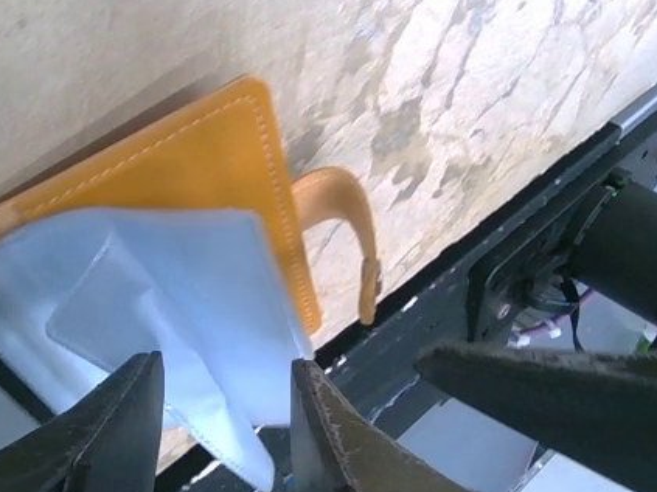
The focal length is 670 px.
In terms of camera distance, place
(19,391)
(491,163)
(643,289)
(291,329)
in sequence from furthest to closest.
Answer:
(643,289), (491,163), (291,329), (19,391)

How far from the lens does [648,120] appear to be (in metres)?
0.409

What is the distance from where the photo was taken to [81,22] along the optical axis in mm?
126

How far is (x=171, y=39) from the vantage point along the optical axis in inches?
5.68

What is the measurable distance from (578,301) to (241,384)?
0.965 feet

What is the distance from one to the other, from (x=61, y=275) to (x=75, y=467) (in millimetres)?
67

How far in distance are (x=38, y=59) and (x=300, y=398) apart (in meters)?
0.081

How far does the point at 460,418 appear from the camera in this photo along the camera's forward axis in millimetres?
455

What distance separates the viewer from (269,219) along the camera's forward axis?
0.172 metres

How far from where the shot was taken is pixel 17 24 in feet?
0.384

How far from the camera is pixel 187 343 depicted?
0.514 ft

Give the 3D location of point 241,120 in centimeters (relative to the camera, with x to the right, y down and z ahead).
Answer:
(-2.0, -2.8, 14.7)

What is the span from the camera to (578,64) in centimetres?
31.0

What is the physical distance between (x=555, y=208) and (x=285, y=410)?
0.750 ft

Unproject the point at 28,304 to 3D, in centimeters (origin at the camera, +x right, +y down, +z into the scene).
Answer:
(-6.5, 1.3, 13.9)

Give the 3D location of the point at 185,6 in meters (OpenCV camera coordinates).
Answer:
(-0.031, -0.051, 0.142)

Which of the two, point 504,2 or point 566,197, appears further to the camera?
point 566,197

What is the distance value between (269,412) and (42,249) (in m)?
0.078

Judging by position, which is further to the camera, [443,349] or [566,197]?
[566,197]

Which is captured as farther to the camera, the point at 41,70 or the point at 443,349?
the point at 443,349

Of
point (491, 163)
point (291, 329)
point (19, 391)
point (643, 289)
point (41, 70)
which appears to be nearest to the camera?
point (41, 70)

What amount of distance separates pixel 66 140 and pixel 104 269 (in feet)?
0.094

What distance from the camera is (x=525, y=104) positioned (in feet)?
0.961
